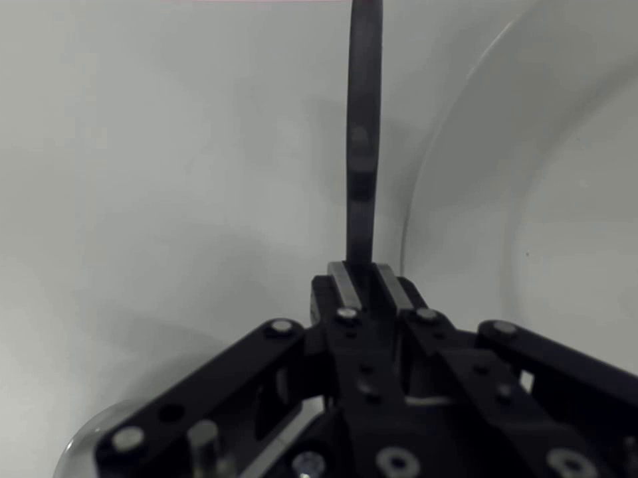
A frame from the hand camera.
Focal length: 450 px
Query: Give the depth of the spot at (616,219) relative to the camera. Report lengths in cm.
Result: 19.1 cm.
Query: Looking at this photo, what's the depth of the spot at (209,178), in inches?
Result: 8.1 in.
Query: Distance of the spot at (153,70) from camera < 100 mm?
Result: No.
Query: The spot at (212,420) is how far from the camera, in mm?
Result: 88 mm.
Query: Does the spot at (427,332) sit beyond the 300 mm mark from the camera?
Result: No.
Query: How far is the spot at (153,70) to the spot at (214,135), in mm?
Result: 41 mm.
